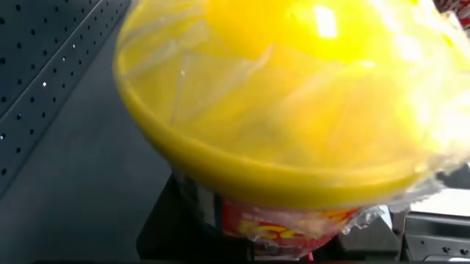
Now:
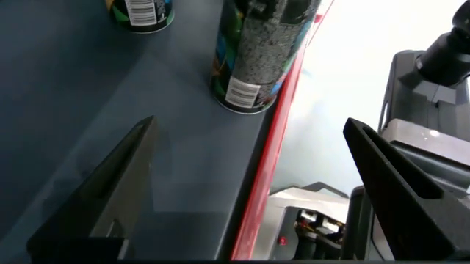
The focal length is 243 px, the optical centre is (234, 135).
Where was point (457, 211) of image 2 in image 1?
on the gripper
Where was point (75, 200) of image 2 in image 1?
on the gripper
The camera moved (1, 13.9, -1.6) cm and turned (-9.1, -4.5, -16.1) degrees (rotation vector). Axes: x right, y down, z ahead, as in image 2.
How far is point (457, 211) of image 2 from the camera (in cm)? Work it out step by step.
In image 1: it moves with the camera, so can't triangulate
Depth ≈ 7.4 cm
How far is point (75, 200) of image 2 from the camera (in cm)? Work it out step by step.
In image 1: it moves with the camera, so can't triangulate
Depth ≈ 7.4 cm
